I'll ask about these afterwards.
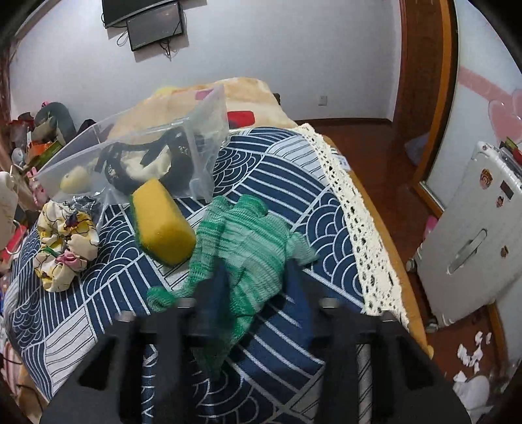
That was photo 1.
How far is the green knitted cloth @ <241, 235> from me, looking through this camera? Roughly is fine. 12 cm
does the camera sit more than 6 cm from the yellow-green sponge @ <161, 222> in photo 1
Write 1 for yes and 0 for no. 1
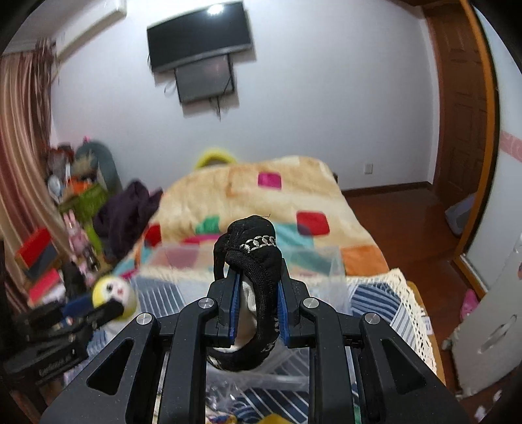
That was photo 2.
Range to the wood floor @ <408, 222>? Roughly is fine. 123 cm
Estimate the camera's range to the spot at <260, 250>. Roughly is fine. 10 cm
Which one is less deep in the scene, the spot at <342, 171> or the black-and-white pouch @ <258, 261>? The black-and-white pouch @ <258, 261>
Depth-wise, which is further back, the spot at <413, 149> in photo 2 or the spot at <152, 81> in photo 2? The spot at <413, 149> in photo 2
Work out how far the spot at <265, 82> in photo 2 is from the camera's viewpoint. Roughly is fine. 118 cm
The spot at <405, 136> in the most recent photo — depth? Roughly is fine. 135 cm
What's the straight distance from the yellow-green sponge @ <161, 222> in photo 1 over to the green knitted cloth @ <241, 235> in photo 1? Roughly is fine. 5 cm
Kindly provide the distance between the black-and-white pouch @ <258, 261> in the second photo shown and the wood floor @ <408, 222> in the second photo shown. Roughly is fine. 163 cm
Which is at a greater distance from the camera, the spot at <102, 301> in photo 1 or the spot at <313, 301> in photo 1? The spot at <102, 301> in photo 1
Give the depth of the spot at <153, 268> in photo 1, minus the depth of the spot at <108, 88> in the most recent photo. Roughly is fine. -93 cm
